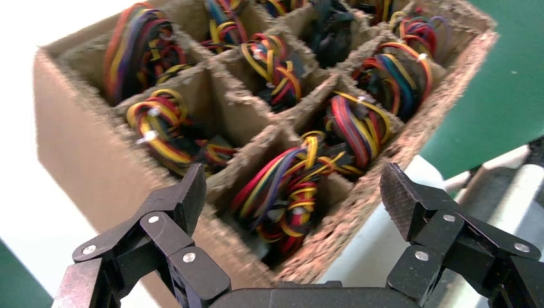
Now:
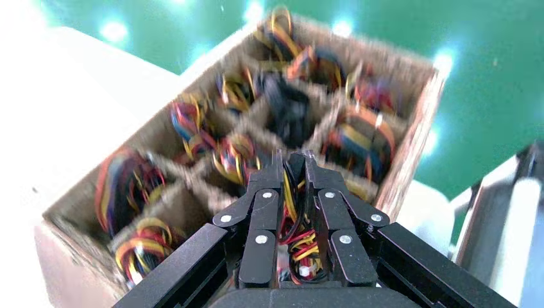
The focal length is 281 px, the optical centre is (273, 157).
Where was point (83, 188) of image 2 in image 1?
[94, 35]
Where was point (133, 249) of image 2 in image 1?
[146, 109]
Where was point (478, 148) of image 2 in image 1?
[472, 150]
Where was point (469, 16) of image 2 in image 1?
[506, 17]
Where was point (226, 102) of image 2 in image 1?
out of view
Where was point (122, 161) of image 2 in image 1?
[146, 13]
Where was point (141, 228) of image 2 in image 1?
[155, 94]
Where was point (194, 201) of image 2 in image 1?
[209, 91]
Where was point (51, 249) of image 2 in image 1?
[51, 87]
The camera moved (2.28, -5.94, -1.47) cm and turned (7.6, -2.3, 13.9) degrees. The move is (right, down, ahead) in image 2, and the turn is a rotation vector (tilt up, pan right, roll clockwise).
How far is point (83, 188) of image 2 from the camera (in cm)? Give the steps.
Match in image 1: (94, 35)
Lens distortion: small
Without the rotation = (94, 35) rotated by (-7.6, 2.3, -13.9) degrees = (97, 121)
Parallax in y = 121 - 188 = -67 px
Pixels from centre = 121 - 157 = -36 px
Depth = (focal length × move down - pixels from centre × move ahead) / parallax = (281 × (-5.94) - (-36) × (-1.47)) / (-67) = (-1669.14 - 52.92) / (-67) = -1722.06 / (-67) = 25.7 cm
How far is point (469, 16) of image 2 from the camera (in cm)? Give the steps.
Match in image 1: (506, 17)
Lens distortion: small
Without the rotation = (506, 17) rotated by (-7.6, 2.3, -13.9) degrees = (474, 7)
Parallax in y = 7 - 16 = -9 px, too small to triangulate
Estimated depth ≈ 208.6 cm
